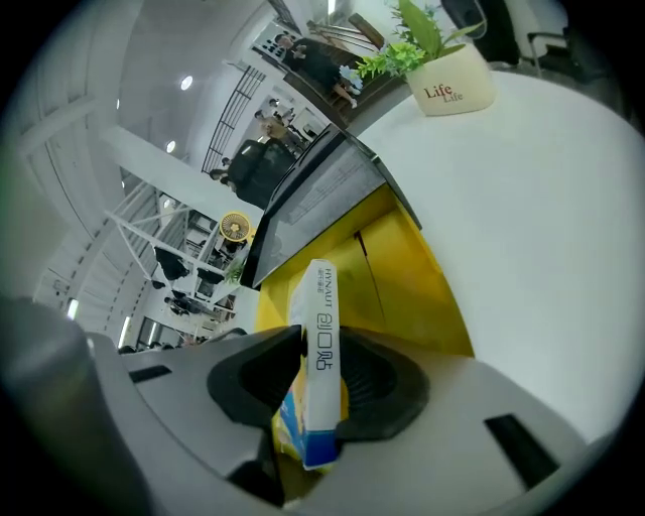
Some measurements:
1. Which is closer: pixel (395, 272), pixel (273, 167)?
a. pixel (273, 167)
b. pixel (395, 272)
b.
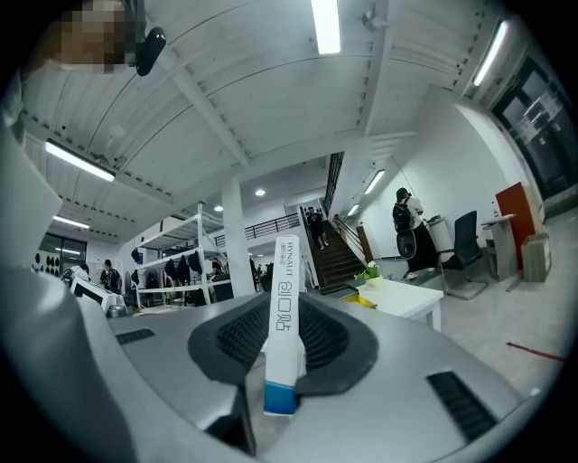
2. Which is closer: pixel (193, 161), pixel (282, 212)?
a. pixel (193, 161)
b. pixel (282, 212)
a.
